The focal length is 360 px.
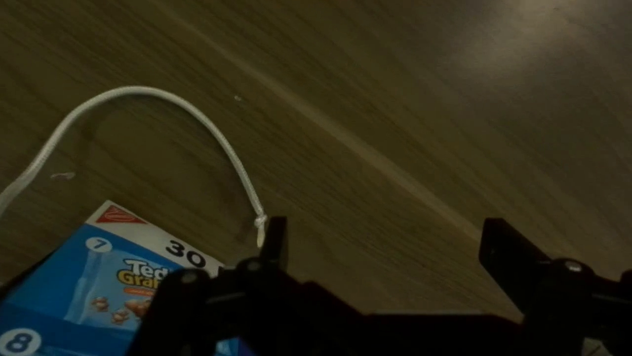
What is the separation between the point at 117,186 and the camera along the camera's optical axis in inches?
11.12

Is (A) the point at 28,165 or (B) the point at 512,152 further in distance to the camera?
(B) the point at 512,152

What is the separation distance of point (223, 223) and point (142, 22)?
0.16 meters

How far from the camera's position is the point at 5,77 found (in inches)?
9.83

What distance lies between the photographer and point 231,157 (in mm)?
283

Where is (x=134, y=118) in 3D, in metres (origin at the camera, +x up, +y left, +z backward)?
(0.046, 0.136, -0.269)

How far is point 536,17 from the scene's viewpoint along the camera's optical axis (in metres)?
0.28

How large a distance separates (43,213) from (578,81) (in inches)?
17.43

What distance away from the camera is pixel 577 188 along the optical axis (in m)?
0.33

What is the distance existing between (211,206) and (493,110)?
24.6 centimetres

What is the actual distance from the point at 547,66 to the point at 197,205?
306 millimetres

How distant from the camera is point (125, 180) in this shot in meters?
0.28

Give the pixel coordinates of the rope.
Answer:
[133,91]

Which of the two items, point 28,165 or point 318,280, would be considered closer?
point 28,165

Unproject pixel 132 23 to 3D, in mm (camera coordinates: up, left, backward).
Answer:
(108, 128, -250)

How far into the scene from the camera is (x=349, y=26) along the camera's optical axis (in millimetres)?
267

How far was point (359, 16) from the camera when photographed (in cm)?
26.5
